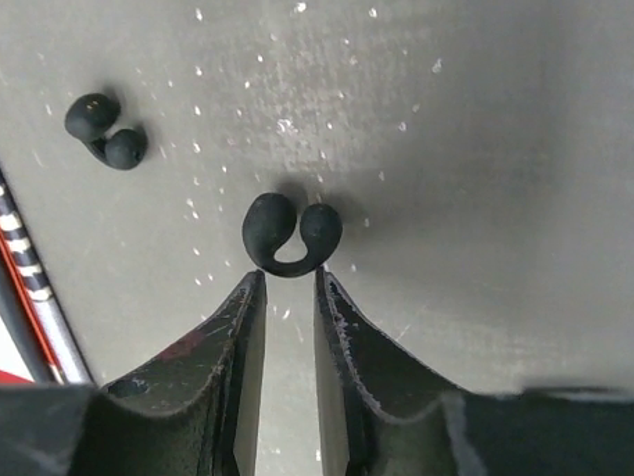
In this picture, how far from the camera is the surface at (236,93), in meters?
0.148 meters
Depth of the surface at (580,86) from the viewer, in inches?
4.4 inches
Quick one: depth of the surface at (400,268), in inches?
5.9 inches
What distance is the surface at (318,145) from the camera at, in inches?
5.7 inches
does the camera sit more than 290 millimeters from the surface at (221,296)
no
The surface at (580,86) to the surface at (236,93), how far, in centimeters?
8.6 centimeters
